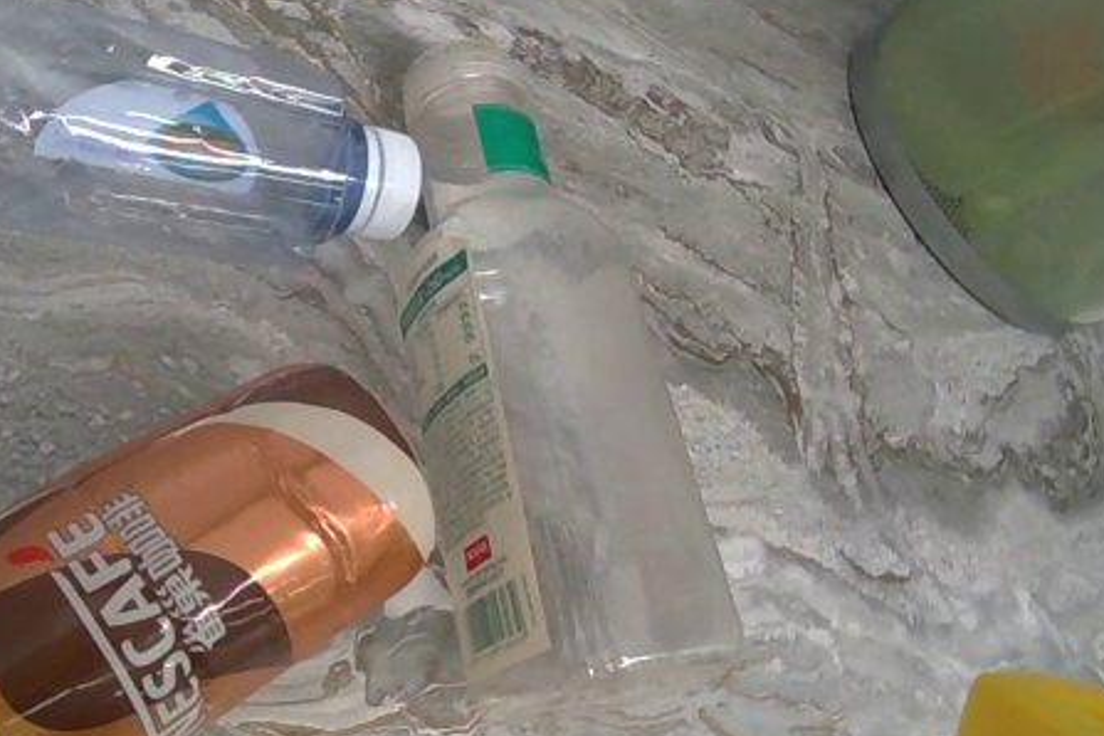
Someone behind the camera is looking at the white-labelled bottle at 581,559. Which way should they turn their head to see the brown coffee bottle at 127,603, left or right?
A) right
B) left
B
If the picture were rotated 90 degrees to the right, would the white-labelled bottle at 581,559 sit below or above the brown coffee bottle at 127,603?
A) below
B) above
A
